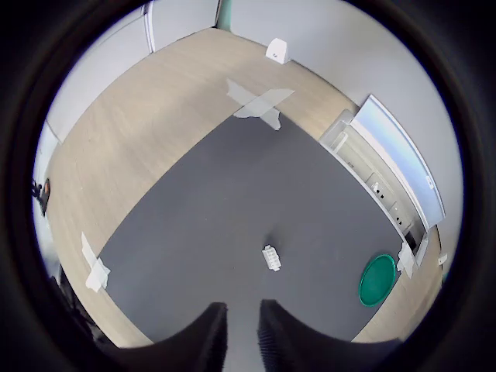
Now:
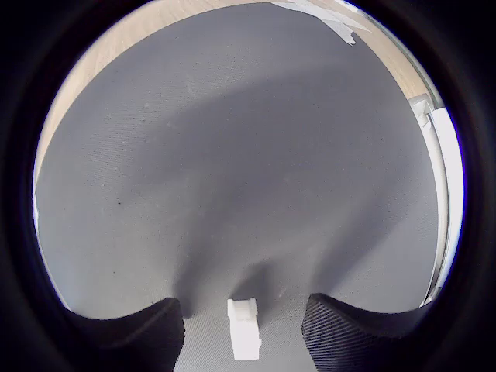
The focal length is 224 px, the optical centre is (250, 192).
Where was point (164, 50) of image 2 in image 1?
[201, 168]
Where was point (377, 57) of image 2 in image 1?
[295, 124]
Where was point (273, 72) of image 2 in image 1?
[250, 170]
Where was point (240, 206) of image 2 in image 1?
[255, 218]
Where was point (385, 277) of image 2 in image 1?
[328, 228]
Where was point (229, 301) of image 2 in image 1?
[262, 252]
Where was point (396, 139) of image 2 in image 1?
[308, 171]
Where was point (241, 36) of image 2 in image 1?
[231, 154]
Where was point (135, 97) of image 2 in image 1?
[201, 192]
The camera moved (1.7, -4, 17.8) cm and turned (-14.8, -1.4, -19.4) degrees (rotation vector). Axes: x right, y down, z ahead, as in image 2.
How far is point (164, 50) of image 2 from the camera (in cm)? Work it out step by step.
Match in image 1: (201, 168)
Lens distortion: too large to triangulate
Depth ≈ 7.9 cm
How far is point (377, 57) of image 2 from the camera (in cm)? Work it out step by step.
Match in image 1: (295, 124)
Lens distortion: too large to triangulate
Depth ≈ 9.0 cm
